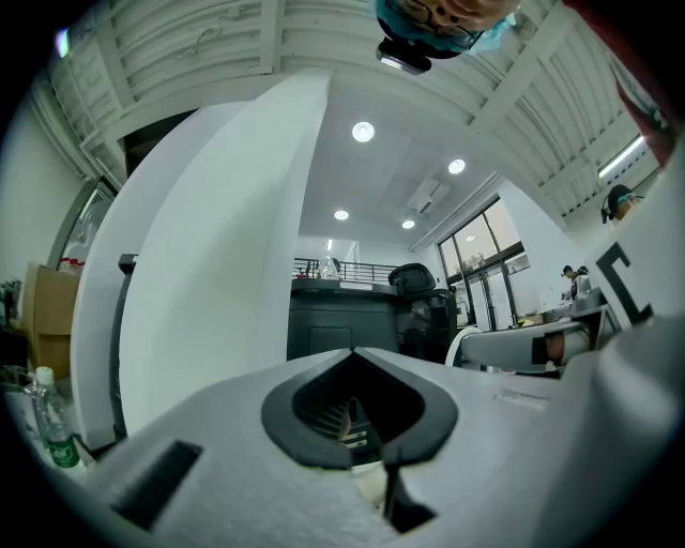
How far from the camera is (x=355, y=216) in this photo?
5776 millimetres

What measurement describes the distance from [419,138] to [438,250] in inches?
175.29

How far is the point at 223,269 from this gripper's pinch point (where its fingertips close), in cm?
16.3

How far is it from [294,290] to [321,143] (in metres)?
4.54

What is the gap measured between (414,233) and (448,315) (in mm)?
6513

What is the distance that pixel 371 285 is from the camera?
618 millimetres

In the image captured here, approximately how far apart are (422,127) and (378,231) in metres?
3.98

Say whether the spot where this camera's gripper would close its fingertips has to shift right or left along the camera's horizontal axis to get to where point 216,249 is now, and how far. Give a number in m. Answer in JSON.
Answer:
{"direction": "left", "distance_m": 0.161}

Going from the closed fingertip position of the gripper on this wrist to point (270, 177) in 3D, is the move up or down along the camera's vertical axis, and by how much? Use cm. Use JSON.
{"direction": "up", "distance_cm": 19.9}

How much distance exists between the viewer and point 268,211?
19.5cm

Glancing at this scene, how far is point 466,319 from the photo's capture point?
8.528 feet

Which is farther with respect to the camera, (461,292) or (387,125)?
(461,292)

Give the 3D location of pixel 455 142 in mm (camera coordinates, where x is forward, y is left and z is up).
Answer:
(3160, -2955, 3472)

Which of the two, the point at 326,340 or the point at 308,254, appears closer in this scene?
the point at 326,340

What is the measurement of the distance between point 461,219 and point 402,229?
227.6 centimetres

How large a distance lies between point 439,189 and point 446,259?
2778 mm

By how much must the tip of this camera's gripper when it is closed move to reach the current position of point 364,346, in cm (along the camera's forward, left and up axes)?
(46.4, -6.3, -22.9)

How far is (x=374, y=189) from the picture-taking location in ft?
15.81

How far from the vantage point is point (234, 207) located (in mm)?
186

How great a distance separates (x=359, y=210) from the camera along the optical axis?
5535mm

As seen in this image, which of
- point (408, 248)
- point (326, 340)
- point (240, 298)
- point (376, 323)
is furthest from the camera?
point (408, 248)

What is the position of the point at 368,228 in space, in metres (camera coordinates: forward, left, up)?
(6.275, -0.917, 1.711)

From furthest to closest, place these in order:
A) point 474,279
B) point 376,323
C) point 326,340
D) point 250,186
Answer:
point 474,279 → point 376,323 → point 326,340 → point 250,186

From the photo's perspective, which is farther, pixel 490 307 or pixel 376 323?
pixel 490 307

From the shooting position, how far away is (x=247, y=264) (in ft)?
0.55

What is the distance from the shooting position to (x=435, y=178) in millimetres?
4241

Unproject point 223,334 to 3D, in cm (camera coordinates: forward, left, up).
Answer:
(13.6, 12.5, -6.4)
